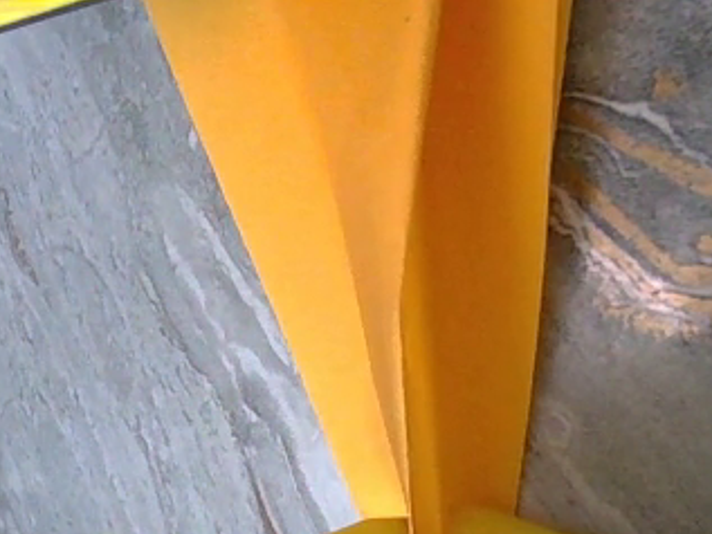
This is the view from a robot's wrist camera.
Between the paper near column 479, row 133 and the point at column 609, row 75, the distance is 12 millimetres.
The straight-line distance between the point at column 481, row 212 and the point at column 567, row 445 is 24 millimetres.
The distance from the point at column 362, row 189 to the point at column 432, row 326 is 15 millimetres.
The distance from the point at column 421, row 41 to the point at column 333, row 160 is 18 millimetres.
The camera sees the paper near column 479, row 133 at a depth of 77 millimetres.
